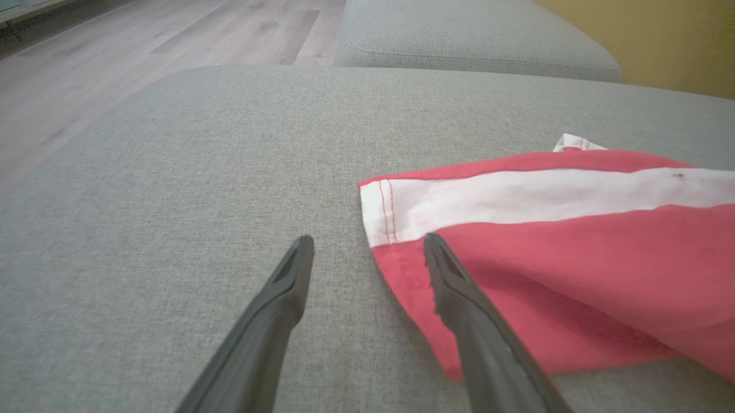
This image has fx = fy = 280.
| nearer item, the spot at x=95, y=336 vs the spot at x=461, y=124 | the spot at x=95, y=336 |
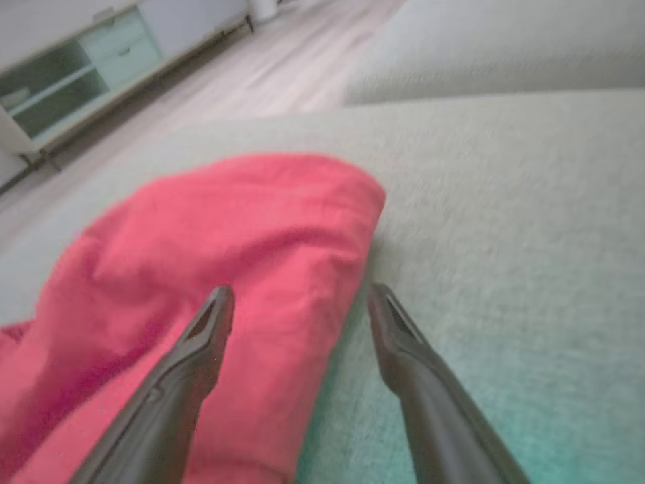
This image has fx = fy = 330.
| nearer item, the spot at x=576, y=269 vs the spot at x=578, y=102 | the spot at x=576, y=269 |
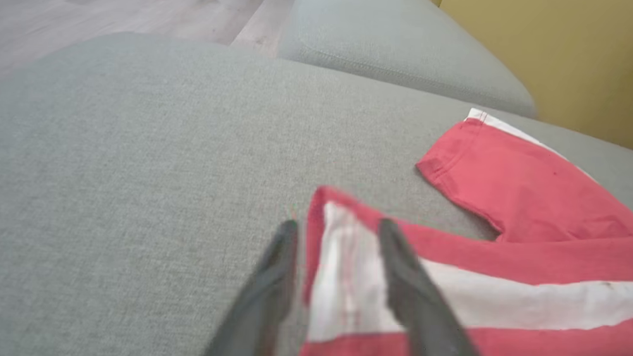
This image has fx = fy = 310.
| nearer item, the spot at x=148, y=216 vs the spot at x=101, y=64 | the spot at x=148, y=216 |
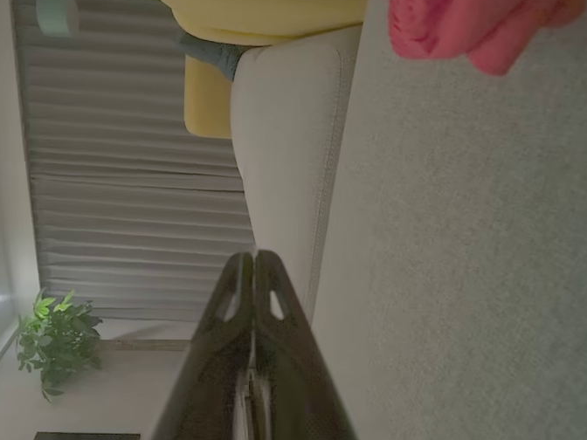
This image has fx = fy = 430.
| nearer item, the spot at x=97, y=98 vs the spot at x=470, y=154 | the spot at x=470, y=154 |
